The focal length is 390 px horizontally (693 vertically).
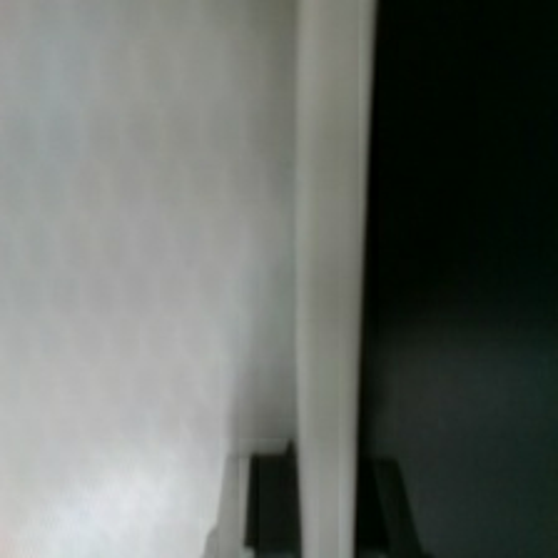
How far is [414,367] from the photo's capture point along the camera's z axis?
0.327 feet

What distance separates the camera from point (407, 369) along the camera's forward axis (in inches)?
3.93

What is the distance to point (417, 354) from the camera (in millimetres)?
99
